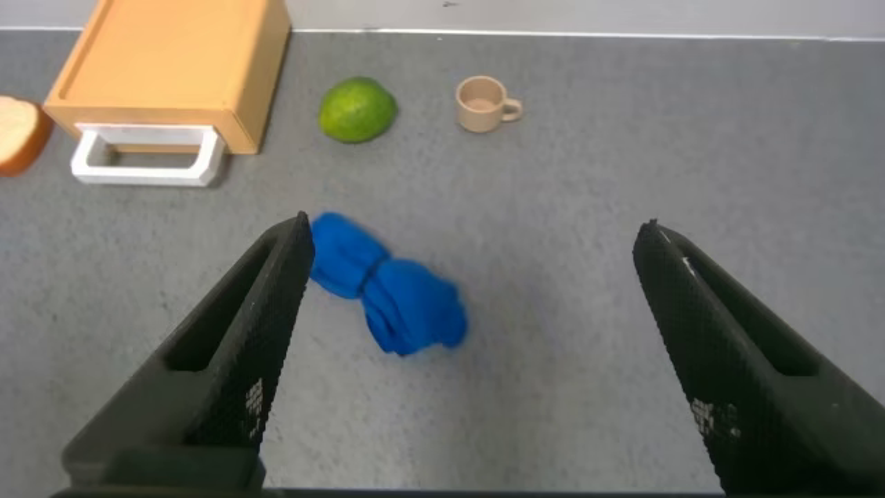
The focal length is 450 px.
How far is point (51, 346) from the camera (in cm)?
42.2
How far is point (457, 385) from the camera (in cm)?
40.0
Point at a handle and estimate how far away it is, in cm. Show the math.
Position in the image: (90, 170)
Opposite edges: (75, 154), (222, 156)
Apparent size = sqrt((222 - 75)**2 + (156 - 154)**2) = 147 px
Physical size ~ 15.1 cm
Depth = focal length * physical size / apparent size = 450 * 15.1 / 147 = 46.2 cm
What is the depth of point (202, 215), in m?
0.478
